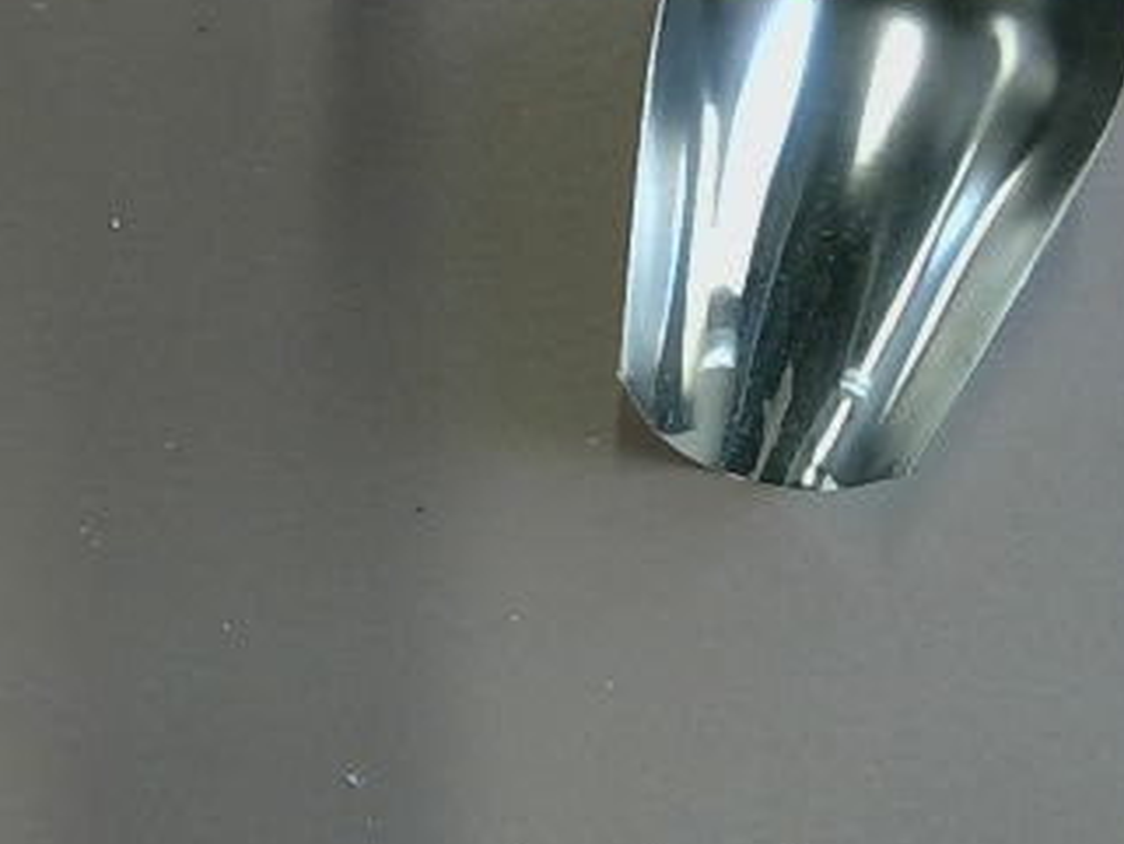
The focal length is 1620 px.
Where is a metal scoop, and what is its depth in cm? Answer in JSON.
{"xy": [894, 15], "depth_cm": 34.1}
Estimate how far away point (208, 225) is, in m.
0.376
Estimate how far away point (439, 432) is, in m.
0.374
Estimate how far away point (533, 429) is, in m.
0.373
